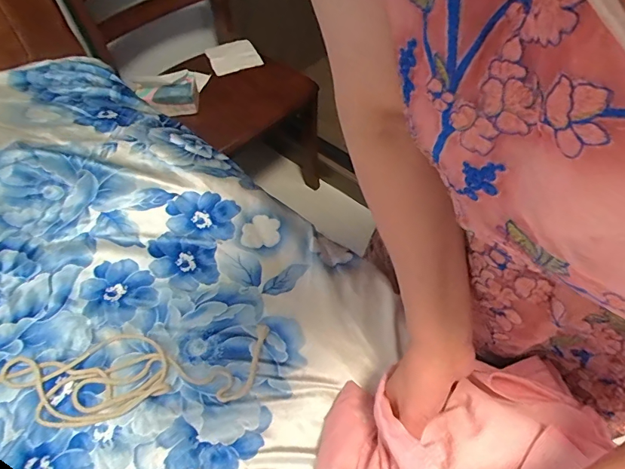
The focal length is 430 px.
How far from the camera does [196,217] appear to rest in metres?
0.686

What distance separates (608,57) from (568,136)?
1.13 inches

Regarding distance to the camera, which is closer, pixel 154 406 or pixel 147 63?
pixel 154 406

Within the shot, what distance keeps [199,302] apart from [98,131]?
43.5 centimetres

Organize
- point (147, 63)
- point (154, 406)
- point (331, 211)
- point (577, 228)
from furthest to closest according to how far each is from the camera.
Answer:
point (331, 211) > point (147, 63) > point (154, 406) > point (577, 228)

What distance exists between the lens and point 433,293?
1.210 feet

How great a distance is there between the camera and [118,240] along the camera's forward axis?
2.186 ft

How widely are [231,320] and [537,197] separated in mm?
457

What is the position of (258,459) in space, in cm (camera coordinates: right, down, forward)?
(-6.1, 25.1, 48.9)

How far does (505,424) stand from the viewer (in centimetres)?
41.3

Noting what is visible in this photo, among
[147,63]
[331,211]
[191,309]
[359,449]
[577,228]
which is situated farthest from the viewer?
[331,211]

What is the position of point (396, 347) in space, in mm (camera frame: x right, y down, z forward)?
(104, 139, 539)

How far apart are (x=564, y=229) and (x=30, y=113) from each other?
3.029 feet

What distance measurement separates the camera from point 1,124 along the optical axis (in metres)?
0.781

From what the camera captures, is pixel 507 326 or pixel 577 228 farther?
pixel 507 326

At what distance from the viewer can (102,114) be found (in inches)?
33.85

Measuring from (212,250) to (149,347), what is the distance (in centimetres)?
16.2

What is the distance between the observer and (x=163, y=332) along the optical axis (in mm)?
584

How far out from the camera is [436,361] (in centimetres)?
38.0

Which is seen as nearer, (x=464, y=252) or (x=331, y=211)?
(x=464, y=252)

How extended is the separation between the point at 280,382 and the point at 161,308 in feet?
0.657

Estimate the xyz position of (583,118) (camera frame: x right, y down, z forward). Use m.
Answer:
(0.093, -0.040, 0.147)

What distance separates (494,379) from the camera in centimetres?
43.2
